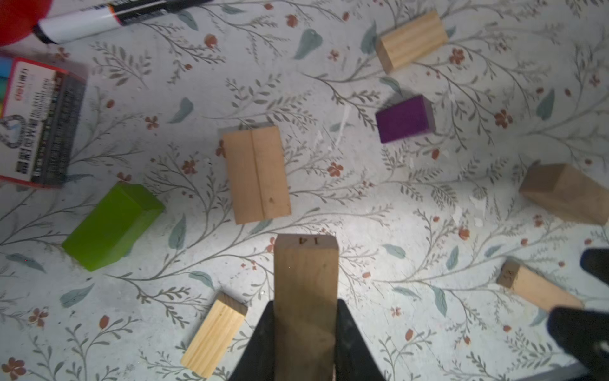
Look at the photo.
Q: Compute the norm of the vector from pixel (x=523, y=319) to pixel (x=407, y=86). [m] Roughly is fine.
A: 0.25 meters.
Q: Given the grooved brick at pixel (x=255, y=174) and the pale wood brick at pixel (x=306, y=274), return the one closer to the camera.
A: The pale wood brick.
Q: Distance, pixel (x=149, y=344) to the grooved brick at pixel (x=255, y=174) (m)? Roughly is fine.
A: 0.17 meters.
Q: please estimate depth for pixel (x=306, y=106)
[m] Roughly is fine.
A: 0.20 meters.
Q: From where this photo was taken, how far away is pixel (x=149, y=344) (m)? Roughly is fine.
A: 0.20 meters.
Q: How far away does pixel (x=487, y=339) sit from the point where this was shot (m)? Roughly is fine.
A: 0.22 meters.
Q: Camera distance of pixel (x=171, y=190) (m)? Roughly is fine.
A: 0.20 meters.
